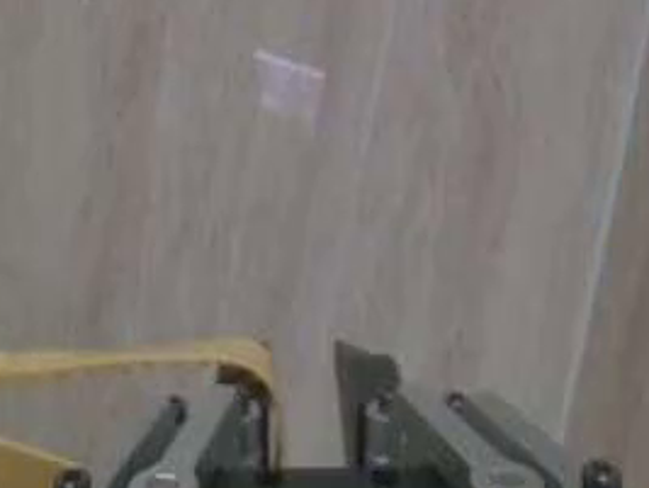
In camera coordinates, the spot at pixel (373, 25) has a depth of 48.4 cm.
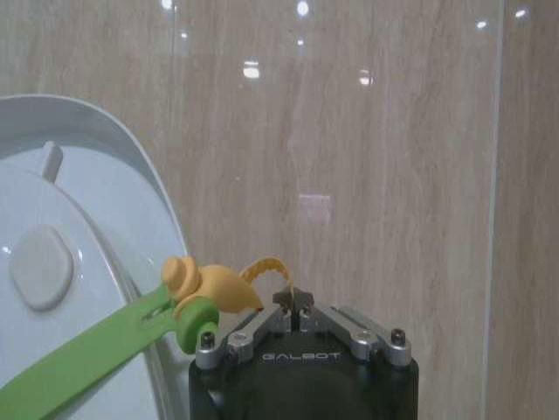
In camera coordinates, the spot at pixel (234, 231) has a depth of 42.9 cm.
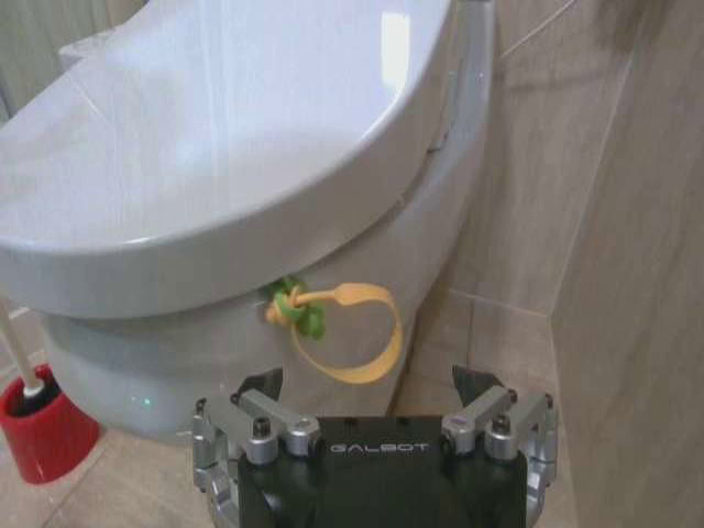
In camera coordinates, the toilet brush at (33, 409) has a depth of 57.9 cm.
